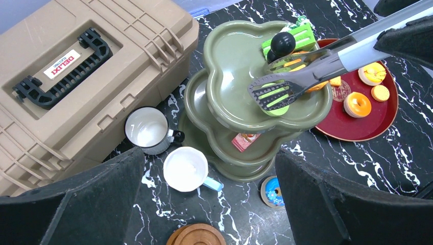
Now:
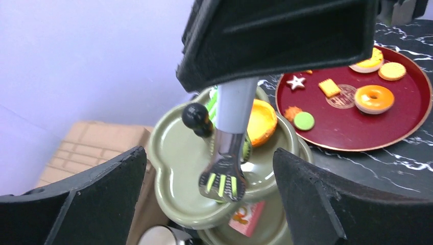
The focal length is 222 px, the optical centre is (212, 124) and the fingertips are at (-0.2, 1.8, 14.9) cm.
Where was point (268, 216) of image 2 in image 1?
[259, 144]
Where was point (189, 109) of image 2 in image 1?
[285, 37]
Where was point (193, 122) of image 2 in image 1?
[280, 49]
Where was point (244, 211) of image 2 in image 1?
[253, 134]
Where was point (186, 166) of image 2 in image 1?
[236, 76]
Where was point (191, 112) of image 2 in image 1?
[285, 40]
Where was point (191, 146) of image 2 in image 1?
[246, 60]
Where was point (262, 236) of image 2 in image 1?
[248, 155]
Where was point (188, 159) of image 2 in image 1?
[239, 70]
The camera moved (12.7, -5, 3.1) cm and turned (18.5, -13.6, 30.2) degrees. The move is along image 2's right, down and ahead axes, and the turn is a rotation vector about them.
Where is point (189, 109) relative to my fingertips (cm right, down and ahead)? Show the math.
Match in image 1: (285, 37)
Lens distortion: small
Corrected for the turn = (285, 37) rotated by (-18.5, 13.6, -30.2) degrees = (299, 69)
Parallax in x = 299 − 189 = 110 px
Pixels from centre = 299 − 212 = 87 px
Depth = (focal length × move right − pixels from centre × move ahead) / parallax = (222 × 12.7 − 87 × 3.1) / 110 = (2819.4 − 269.7) / 110 = 2549.7 / 110 = 23.2 cm
Right of the camera = (x − centre x) × depth / focal length = (189 − 212) × 23.2 / 222 = -2.4 cm
Down from the camera = (y − centre y) × depth / focal length = (109 − 124) × 23.2 / 222 = -1.6 cm
Offset = (right, down, depth) − fingertips = (-2.4, -1.6, 23.2) − (-0.2, 1.8, 14.9) = (-2.2, -3.4, 8.3) cm
Is that point where the fingertips would close? no
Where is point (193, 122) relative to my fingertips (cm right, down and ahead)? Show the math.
Match in image 1: (280, 49)
Lens distortion: small
Corrected for the turn = (280, 49) rotated by (-18.5, 13.6, -30.2) degrees = (302, 80)
Parallax in x = 302 − 193 = 109 px
Pixels from centre = 302 − 212 = 90 px
Depth = (focal length × move right − pixels from centre × move ahead) / parallax = (222 × 12.7 − 90 × 3.1) / 109 = (2819.4 − 279) / 109 = 2540.4 / 109 = 23.3 cm
Right of the camera = (x − centre x) × depth / focal length = (193 − 212) × 23.3 / 222 = -2.0 cm
Down from the camera = (y − centre y) × depth / focal length = (122 − 124) × 23.3 / 222 = -0.2 cm
Offset = (right, down, depth) − fingertips = (-2.0, -0.2, 23.3) − (-0.2, 1.8, 14.9) = (-1.8, -2.0, 8.4) cm
Is that point where the fingertips would close? no
